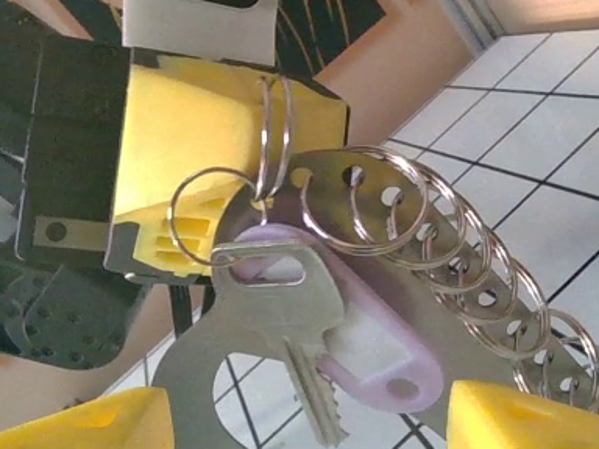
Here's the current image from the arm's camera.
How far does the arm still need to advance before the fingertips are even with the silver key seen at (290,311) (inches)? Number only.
1.7
